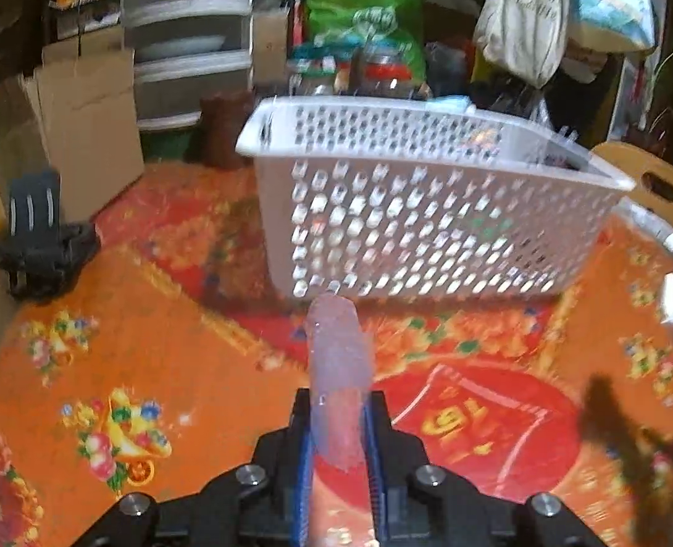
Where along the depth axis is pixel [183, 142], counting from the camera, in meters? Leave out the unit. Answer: 0.577
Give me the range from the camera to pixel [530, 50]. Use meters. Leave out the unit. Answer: 0.758
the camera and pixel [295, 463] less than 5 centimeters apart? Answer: No
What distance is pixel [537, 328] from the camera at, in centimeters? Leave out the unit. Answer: 28.0
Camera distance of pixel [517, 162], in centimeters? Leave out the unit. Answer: 40.5
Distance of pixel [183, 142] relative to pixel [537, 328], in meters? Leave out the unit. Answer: 0.582
